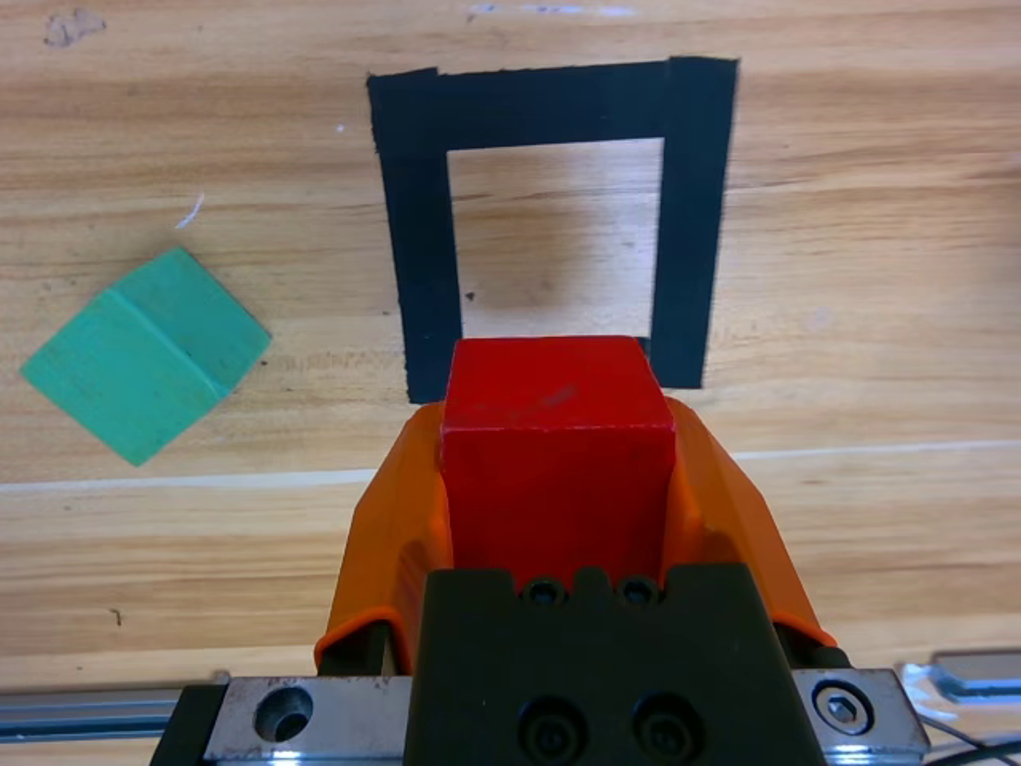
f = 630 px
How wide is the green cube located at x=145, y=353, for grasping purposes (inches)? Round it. 2 inches.
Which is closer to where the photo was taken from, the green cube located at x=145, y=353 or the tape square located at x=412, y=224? The green cube.
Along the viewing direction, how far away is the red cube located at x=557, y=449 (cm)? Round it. 11 centimetres.
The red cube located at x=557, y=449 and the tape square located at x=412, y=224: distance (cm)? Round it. 11 centimetres.
